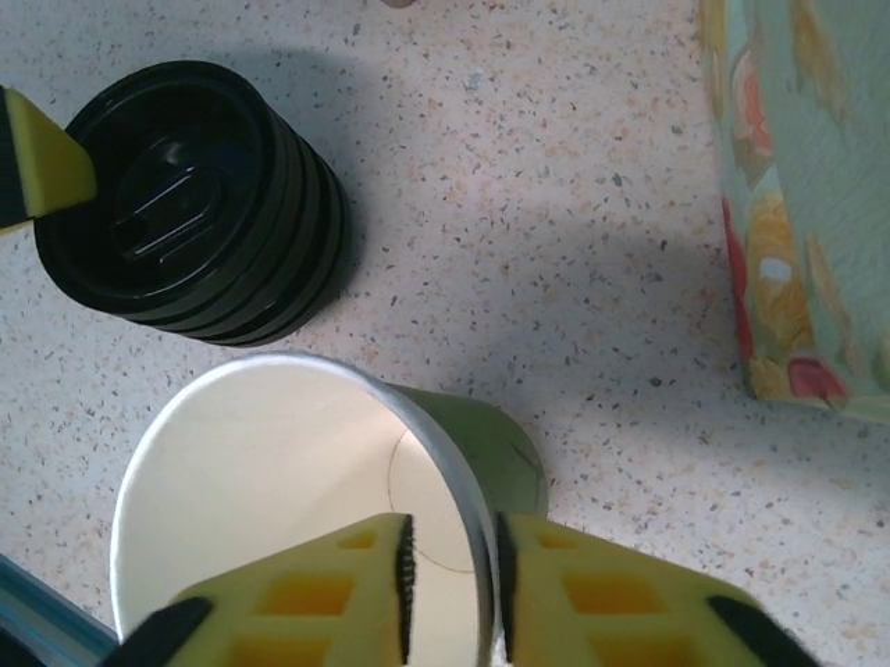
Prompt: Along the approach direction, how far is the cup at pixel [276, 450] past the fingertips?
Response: 0.042 m more.

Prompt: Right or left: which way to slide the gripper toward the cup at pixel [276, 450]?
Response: Left, no doubt.

